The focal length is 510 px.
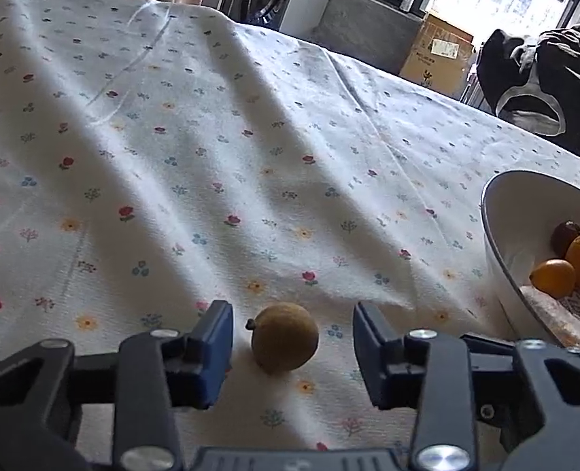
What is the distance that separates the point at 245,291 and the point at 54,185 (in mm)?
100

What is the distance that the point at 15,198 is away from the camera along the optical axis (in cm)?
20.2

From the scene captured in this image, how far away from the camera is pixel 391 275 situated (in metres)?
0.244

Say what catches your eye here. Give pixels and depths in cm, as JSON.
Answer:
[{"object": "little brown fruit", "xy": [285, 337], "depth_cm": 17.9}]

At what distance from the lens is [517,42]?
45.06 inches

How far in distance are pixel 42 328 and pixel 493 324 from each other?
0.209 meters

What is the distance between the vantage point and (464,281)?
0.882ft

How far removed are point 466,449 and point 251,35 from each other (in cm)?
41.7

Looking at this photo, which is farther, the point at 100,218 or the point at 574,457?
the point at 100,218

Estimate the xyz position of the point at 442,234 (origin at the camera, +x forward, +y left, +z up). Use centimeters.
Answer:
(29.8, -9.2, 0.0)

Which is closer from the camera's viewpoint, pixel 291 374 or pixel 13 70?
pixel 291 374

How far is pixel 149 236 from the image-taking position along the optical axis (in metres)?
0.204

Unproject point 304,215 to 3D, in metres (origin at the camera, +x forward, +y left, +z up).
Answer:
(0.263, -0.008, 0.011)

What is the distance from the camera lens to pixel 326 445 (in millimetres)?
167

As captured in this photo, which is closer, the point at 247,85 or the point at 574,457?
the point at 574,457

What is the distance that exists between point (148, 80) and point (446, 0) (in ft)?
8.718

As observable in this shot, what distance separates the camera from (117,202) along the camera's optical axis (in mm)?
212

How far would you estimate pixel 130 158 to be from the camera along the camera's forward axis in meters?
0.246
